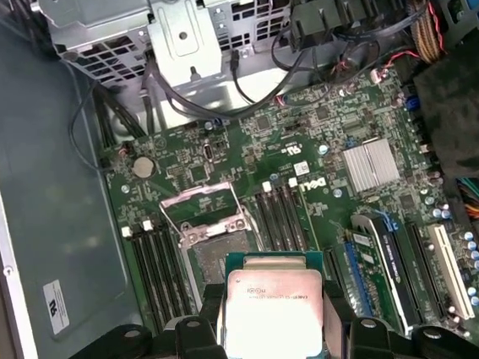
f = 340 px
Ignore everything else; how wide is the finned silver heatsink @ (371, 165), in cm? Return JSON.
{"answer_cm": 4.4}

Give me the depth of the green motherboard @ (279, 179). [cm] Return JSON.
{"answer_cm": 31.3}

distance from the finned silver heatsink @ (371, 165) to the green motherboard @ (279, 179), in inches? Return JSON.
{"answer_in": 3.4}

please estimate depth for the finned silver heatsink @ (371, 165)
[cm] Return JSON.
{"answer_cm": 31.4}

